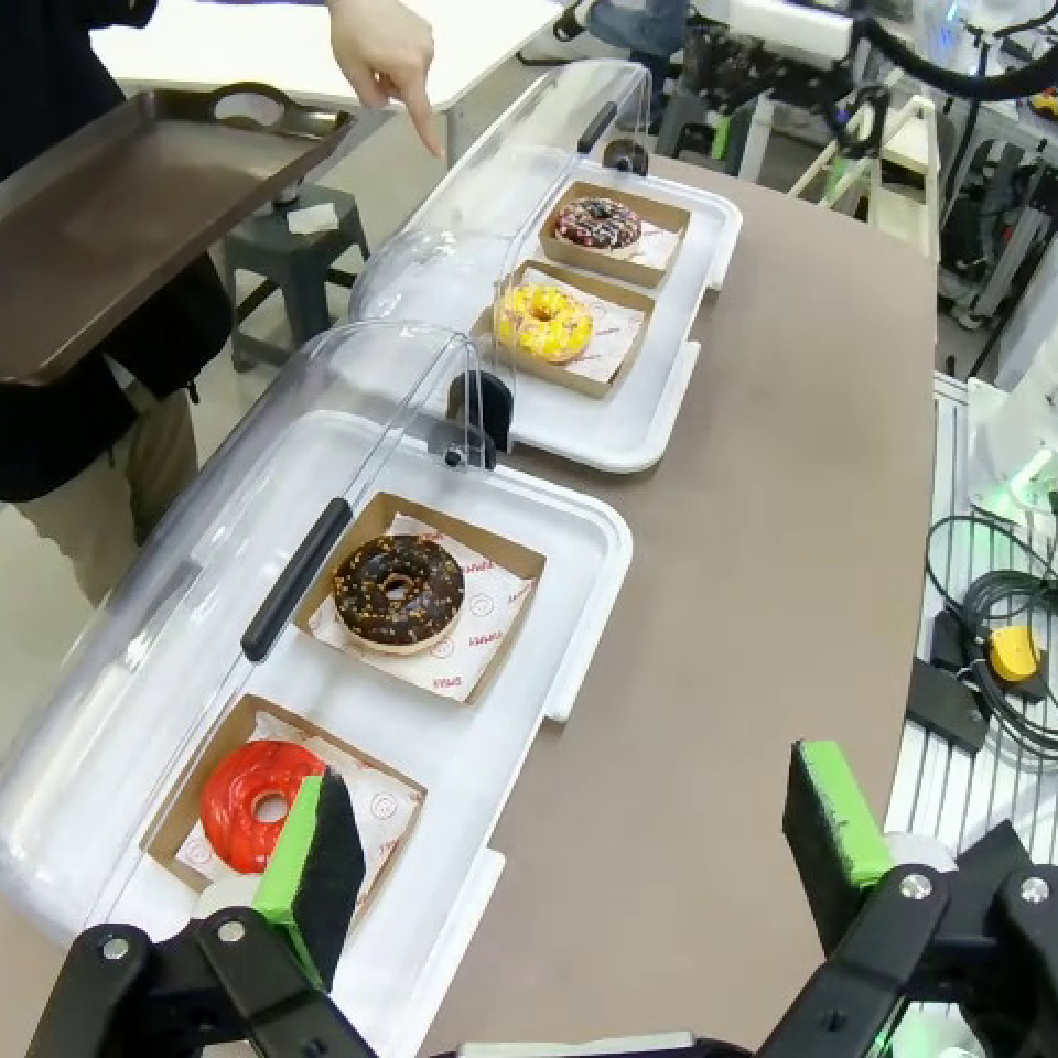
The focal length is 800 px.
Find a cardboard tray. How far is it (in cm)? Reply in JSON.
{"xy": [673, 219], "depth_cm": 85.0}
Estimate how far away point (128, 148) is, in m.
0.566
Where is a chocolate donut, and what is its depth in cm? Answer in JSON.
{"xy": [400, 589], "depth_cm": 56.5}
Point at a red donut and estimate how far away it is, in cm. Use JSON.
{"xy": [263, 770], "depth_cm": 48.3}
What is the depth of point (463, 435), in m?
0.599
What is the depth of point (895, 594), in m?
0.615
